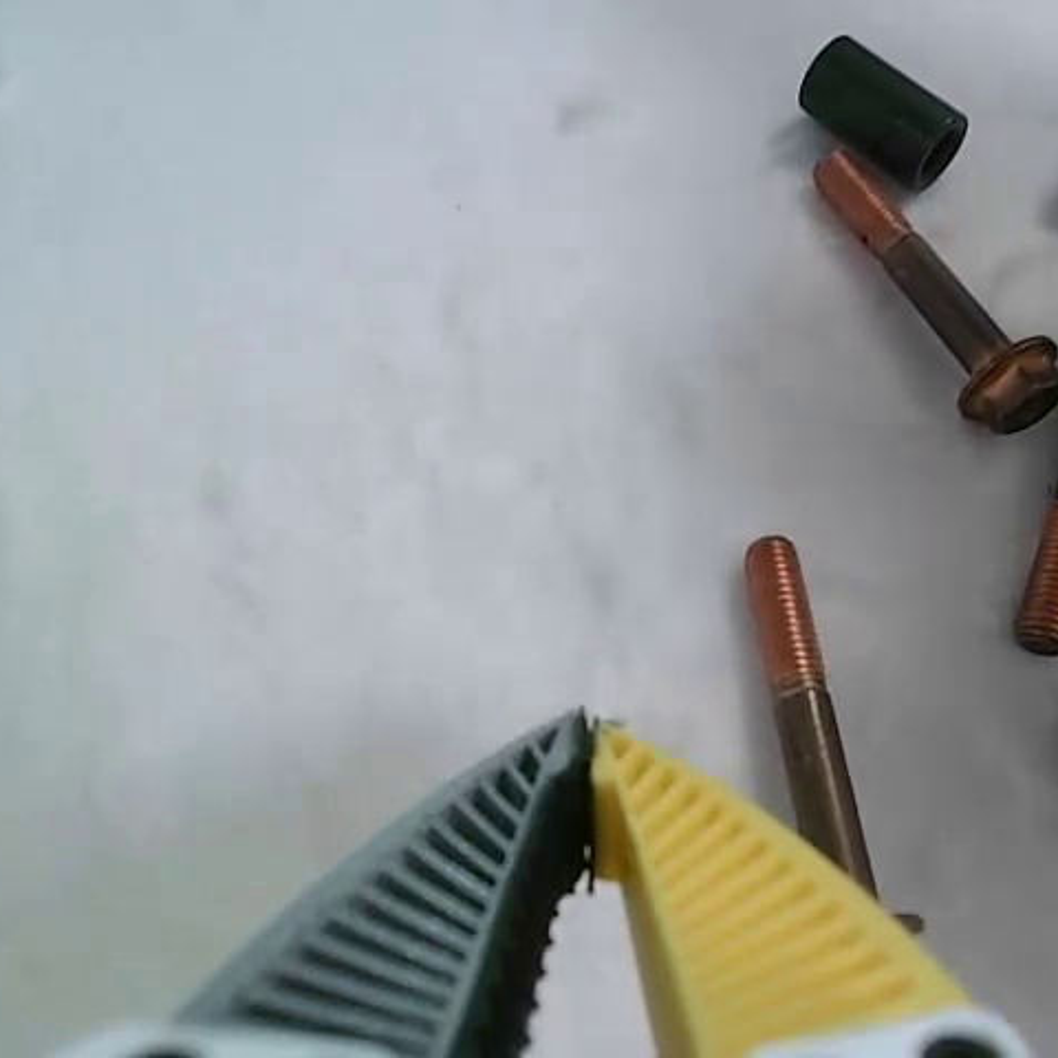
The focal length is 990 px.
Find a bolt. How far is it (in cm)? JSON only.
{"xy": [803, 702], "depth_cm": 17.5}
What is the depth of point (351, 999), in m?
0.08
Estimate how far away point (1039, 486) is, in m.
0.20
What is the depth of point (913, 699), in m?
0.18
